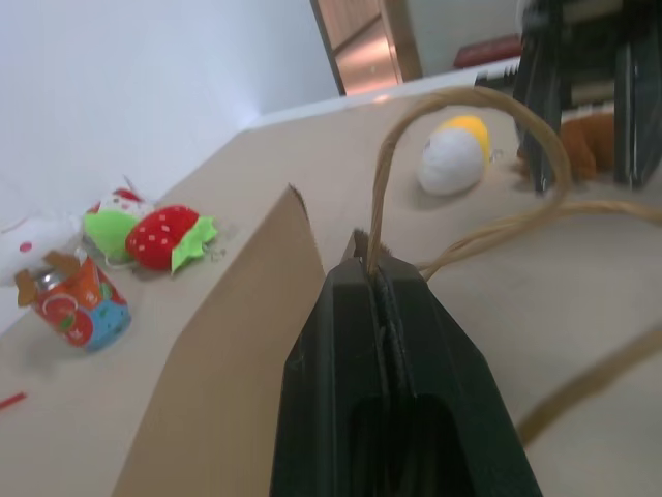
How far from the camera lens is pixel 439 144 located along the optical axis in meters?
0.366

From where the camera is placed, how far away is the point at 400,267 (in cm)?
8.1

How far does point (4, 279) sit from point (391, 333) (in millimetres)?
381

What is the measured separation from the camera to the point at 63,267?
1.116 ft

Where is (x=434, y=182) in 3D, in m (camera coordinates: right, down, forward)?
(0.095, -0.061, 0.371)

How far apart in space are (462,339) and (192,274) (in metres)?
0.403

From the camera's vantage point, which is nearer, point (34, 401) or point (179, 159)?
point (34, 401)

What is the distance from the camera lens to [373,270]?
0.082 m

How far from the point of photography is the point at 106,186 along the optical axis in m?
0.579

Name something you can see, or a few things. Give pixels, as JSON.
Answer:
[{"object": "tan cord handle", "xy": [385, 155]}]

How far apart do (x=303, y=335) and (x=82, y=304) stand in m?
0.353

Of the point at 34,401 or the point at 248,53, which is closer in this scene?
the point at 34,401

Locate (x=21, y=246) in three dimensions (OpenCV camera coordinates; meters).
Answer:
(-0.252, -0.002, 0.328)

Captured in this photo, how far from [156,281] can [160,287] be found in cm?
1.6

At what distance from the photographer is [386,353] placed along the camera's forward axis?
6.4 cm

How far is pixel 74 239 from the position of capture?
351 mm

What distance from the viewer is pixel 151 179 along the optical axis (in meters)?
0.652

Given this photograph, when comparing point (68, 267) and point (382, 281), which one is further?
point (68, 267)
